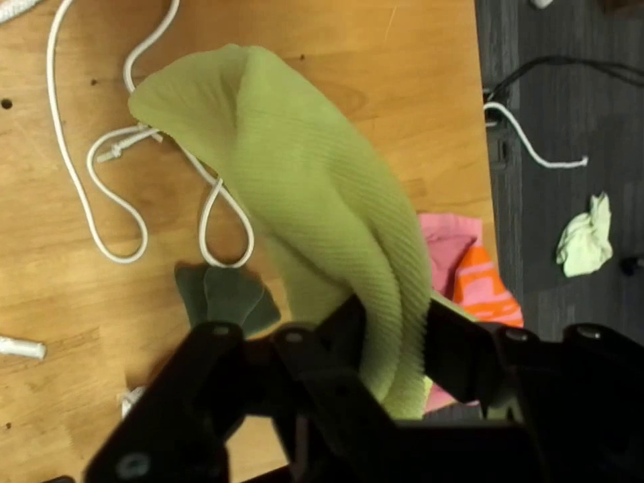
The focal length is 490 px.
- what is distance of the spot at [25, 437] to the camera
[a] 47cm
[b] 24cm
- a
- Of the spot at [135, 337] and the spot at [311, 287], which lies nearer to the camera?
[a] the spot at [135, 337]
[b] the spot at [311, 287]
- b
- 34cm: is the spot at [487, 309] farther than that from the camera?
[a] No
[b] Yes
- b
- how far away is the spot at [274, 451] from the camera in this shot
[a] 8cm
[b] 57cm
[c] 30cm
[d] 15cm
- b
- The spot at [387, 200] — depth?
[a] 11cm
[b] 7cm
[c] 16cm
[d] 5cm
- c
- How far from the camera would you say the spot at [308, 194] is?
[a] 11cm
[b] 16cm
- b
